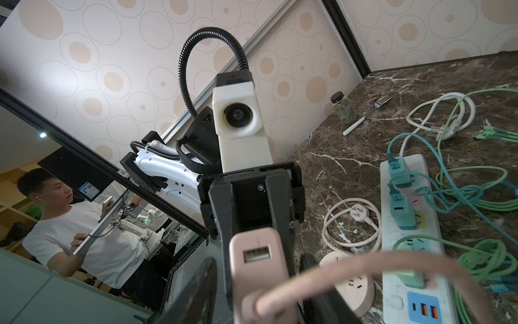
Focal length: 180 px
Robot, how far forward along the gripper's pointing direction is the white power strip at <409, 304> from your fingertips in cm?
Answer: 7.9 centimeters
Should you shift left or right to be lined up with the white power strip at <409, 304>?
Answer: right
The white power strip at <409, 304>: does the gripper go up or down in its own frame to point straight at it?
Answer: down
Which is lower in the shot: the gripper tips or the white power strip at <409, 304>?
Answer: the white power strip at <409, 304>
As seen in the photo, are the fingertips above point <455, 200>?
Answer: no
